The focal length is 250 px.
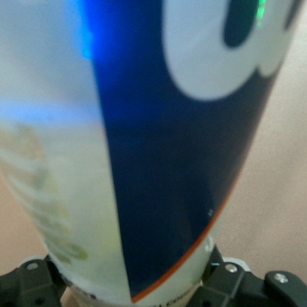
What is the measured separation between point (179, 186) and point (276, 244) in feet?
0.537

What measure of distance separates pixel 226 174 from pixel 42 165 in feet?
0.453

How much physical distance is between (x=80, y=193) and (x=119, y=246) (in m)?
0.019

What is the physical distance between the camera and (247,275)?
107mm

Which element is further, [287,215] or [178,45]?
[287,215]

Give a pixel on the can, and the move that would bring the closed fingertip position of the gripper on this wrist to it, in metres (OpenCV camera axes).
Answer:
(159, 160), offset (0.011, -0.062, -0.104)

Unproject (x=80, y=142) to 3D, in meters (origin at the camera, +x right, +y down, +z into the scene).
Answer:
(-0.016, -0.002, 0.056)

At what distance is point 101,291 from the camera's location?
79 mm

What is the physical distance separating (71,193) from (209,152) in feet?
0.124

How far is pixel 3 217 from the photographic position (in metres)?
0.204

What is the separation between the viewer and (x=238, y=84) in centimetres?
6.3

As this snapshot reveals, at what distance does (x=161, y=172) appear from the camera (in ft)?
0.201

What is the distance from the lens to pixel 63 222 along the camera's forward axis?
6.7cm

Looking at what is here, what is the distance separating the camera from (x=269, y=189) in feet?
0.745

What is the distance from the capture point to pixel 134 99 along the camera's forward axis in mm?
54

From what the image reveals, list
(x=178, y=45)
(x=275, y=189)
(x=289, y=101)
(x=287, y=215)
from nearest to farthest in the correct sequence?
(x=178, y=45) → (x=287, y=215) → (x=275, y=189) → (x=289, y=101)

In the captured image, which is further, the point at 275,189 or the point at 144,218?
the point at 275,189

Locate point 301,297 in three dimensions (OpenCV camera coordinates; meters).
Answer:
(0.055, 0.054, 0.091)
